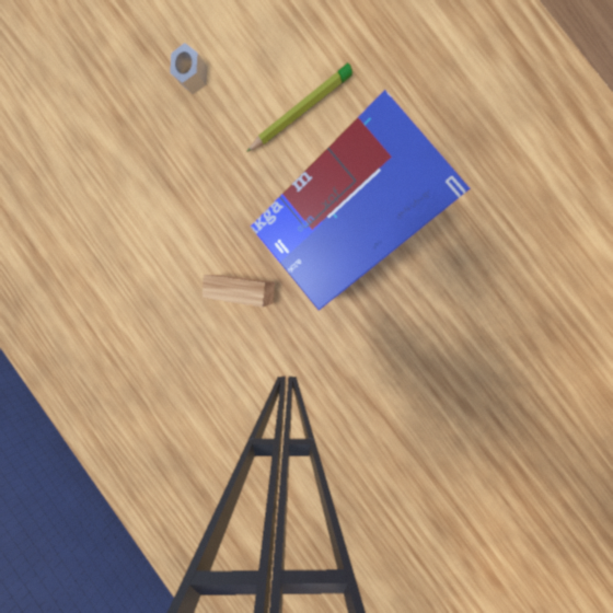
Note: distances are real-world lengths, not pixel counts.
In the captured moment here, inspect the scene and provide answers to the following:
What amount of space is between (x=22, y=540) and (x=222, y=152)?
1.719 feet

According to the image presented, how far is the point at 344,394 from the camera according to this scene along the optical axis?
0.218 m

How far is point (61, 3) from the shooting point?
22.8 centimetres

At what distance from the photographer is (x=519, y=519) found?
0.199m

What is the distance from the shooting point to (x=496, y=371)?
0.619 ft

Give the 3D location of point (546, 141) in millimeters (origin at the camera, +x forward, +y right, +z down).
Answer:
(163, 169, -116)

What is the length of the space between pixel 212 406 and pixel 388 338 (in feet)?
0.645

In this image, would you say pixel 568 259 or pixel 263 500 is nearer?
pixel 568 259

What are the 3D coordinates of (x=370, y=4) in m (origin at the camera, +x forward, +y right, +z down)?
(0.175, 0.048, -0.227)

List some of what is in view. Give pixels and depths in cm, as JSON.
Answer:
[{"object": "box", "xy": [358, 201], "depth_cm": 12.3}, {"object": "pencil", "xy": [303, 105], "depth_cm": 18.6}, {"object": "nut", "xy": [184, 64], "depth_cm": 20.5}, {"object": "block", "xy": [239, 290], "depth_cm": 20.0}]

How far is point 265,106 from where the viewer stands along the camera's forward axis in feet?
0.657

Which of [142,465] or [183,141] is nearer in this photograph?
[183,141]

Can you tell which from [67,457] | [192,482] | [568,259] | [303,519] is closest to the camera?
[568,259]

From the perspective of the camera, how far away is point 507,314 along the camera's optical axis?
18.2 cm

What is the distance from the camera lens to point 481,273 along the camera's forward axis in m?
0.182

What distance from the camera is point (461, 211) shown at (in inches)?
7.07

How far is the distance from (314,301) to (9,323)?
0.427 m

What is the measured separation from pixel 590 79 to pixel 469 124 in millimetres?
73
